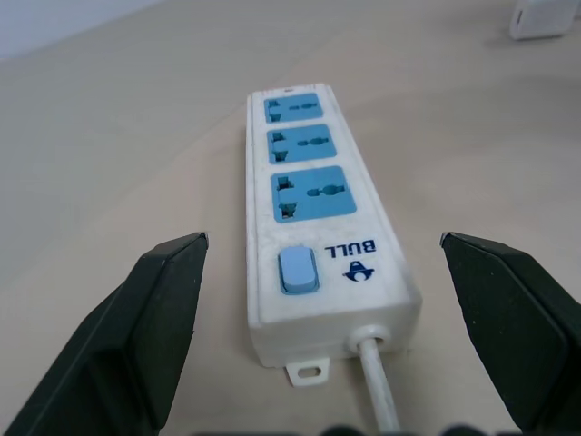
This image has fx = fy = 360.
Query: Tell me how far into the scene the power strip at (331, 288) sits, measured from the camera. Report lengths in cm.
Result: About 12.5 centimetres
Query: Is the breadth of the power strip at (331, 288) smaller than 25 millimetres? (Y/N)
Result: N
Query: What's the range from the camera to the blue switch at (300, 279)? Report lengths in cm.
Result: About 12.5 centimetres
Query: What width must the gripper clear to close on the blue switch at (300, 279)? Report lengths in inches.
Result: About 0.5 inches
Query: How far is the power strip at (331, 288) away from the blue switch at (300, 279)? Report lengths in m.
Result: About 0.011 metres
